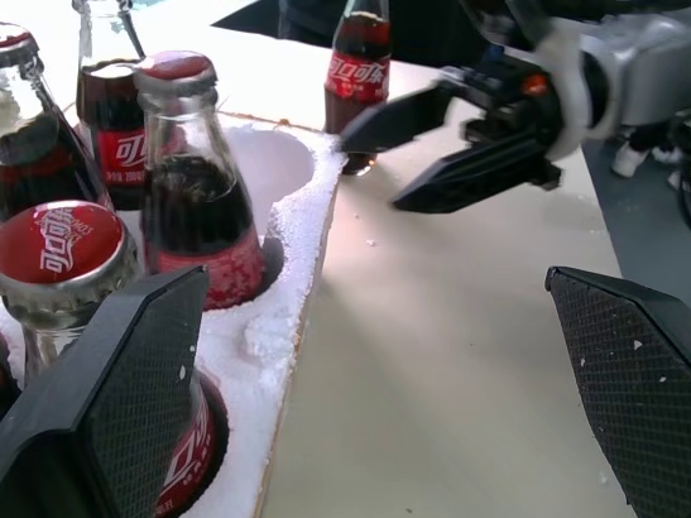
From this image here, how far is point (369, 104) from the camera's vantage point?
414 millimetres

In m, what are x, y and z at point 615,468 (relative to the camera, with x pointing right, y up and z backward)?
(0.043, -0.033, -0.080)

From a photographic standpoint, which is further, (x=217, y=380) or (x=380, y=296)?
(x=380, y=296)

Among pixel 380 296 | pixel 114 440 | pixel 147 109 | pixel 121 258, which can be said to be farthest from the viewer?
pixel 380 296

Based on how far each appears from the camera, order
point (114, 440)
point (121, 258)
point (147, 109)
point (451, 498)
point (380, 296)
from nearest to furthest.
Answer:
point (114, 440) < point (121, 258) < point (147, 109) < point (451, 498) < point (380, 296)

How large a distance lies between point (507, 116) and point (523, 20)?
48 millimetres

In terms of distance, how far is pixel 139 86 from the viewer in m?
0.17

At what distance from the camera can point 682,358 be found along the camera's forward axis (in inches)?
2.60

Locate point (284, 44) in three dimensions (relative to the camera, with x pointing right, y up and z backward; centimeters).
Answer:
(-8.4, 29.5, -67.3)

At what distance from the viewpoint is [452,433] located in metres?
0.28

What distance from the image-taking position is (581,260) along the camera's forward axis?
0.40 meters

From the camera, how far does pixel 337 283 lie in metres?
0.34

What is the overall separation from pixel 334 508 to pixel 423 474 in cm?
4.9

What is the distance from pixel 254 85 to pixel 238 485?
1.598 ft

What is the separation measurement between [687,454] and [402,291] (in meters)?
0.28

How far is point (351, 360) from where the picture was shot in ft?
0.98

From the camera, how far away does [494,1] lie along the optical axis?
229 millimetres

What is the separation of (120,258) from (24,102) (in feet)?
0.40

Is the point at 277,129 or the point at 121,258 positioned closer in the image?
the point at 121,258

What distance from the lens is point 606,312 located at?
8.3 centimetres

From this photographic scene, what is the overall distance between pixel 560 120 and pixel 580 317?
0.662 ft

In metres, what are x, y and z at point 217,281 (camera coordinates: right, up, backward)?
(-0.052, -0.009, -0.201)

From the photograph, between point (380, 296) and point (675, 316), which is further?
point (380, 296)
